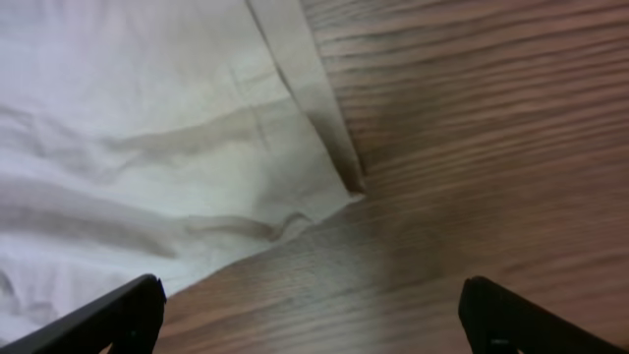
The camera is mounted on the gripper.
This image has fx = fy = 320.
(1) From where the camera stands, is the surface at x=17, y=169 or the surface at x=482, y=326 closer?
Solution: It's the surface at x=482, y=326.
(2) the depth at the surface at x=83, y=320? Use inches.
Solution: Somewhere near 2.5 inches.
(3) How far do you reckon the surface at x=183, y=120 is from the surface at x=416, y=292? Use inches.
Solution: My estimate is 7.3 inches.
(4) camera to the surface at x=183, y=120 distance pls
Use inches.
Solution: Roughly 7.7 inches from the viewpoint.
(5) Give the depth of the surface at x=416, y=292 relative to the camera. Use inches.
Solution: Maybe 8.3 inches.
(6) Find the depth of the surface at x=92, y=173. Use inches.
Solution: Depth: 8.2 inches.
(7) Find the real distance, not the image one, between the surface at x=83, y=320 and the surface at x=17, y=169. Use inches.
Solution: roughly 8.4 inches
